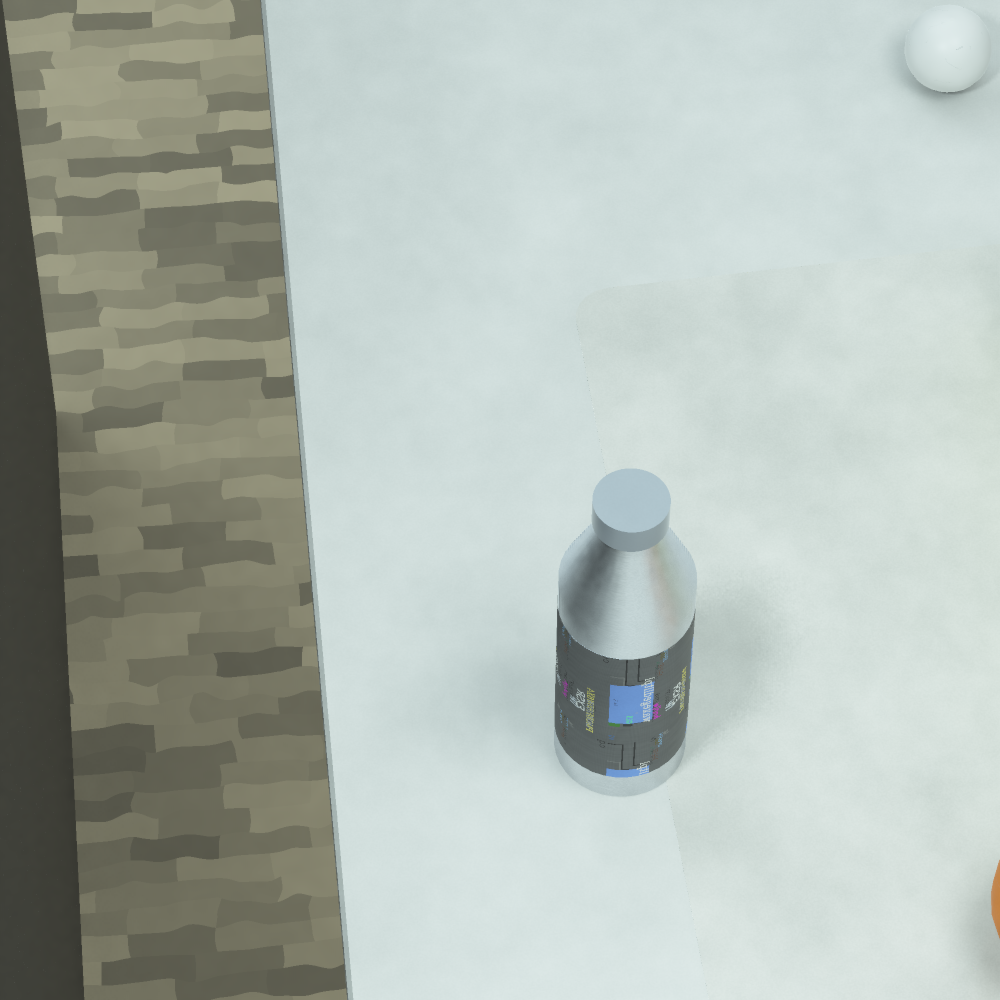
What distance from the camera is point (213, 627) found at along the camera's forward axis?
2.662 metres

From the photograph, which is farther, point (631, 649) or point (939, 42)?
point (939, 42)

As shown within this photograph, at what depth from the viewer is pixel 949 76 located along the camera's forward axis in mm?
2002

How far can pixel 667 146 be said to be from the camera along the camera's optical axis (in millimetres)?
2008

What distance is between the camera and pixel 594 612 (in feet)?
5.607

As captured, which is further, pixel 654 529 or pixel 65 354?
pixel 65 354

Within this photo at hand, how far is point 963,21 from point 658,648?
41.7cm

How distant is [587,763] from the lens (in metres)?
1.794

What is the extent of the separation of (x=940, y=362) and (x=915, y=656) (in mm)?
155

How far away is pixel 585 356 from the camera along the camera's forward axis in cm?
193.8

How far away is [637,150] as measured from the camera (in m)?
2.006

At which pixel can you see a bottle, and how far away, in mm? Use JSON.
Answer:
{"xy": [624, 641], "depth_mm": 1714}

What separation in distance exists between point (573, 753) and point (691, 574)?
0.115 meters

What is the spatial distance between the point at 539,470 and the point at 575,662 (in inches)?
7.05

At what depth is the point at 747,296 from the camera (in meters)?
1.958

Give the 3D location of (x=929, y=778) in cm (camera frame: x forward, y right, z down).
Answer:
(181.3, 17.6, 11.4)

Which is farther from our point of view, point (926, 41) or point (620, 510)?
point (926, 41)

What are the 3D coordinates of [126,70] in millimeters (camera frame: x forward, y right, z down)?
(2916, -247, -283)
